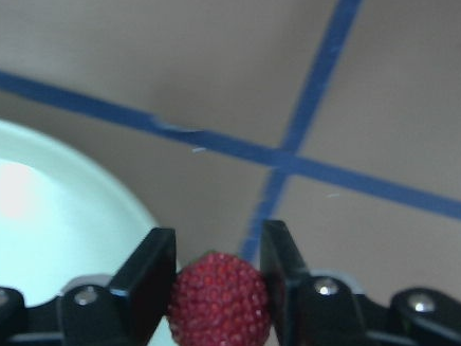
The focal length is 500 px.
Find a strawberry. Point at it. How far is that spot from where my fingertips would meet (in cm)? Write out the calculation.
Where the fingertips would meet: pixel (214, 250), depth ≈ 15.9 cm
Strawberry: pixel (218, 307), depth ≈ 12.6 cm
Forward = object depth − fingertip depth = 12.6 − 15.9 = -3.3 cm
Right of the fingertips ≈ -0.1 cm
Down from the fingertips ≈ 0.6 cm
Distance = √(forward² + right² + down²) = √((-3.3)² + (-0.1)² + 0.6²) = 3.4 cm
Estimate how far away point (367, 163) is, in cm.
22.4
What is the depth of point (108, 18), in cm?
20.1
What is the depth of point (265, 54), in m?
0.206
